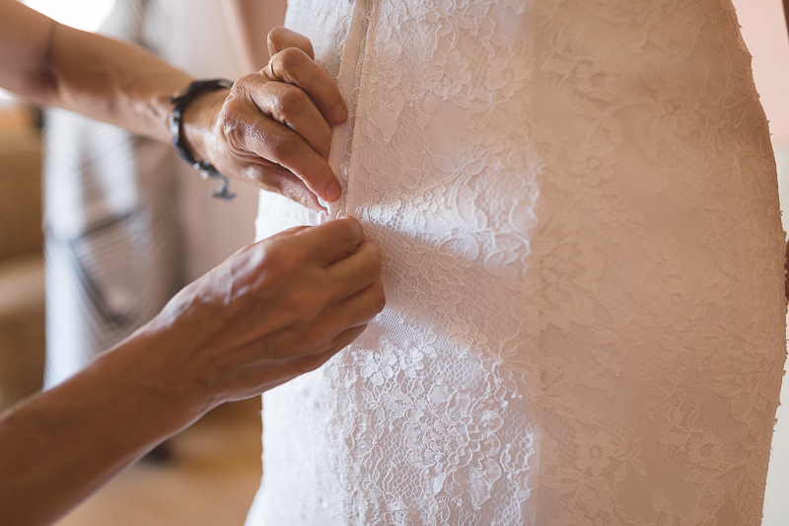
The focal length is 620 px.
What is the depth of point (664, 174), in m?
0.24
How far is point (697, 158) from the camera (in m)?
0.25
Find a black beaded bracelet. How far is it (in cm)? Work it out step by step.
Location: (180, 140)
Endpoints: (188, 85), (211, 195)
Apparent size = sqrt((211 - 188)**2 + (195 - 85)**2) = 112 px
True size ~ 6.3 cm
Distance = focal length * true size / apparent size = 620 * 6.3 / 112 = 34.9 cm
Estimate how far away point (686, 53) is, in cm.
24.9
